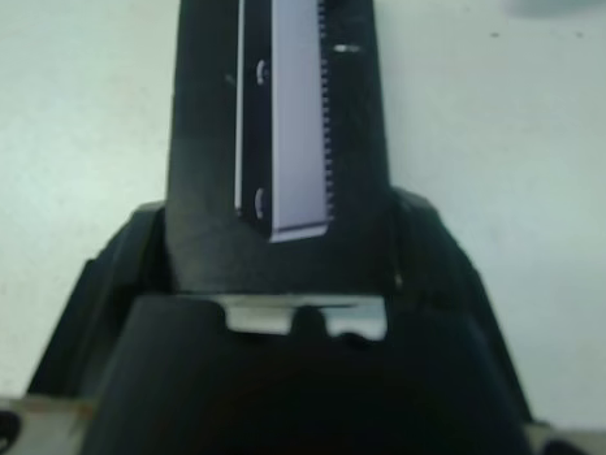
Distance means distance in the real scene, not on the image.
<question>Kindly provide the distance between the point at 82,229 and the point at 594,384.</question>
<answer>18.3 cm.</answer>
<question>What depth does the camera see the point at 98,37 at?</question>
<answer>12.3 cm.</answer>
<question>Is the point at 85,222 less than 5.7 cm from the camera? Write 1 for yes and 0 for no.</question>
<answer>0</answer>
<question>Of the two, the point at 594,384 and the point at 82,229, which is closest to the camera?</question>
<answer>The point at 82,229.</answer>
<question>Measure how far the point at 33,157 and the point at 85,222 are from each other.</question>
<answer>2.6 cm.</answer>
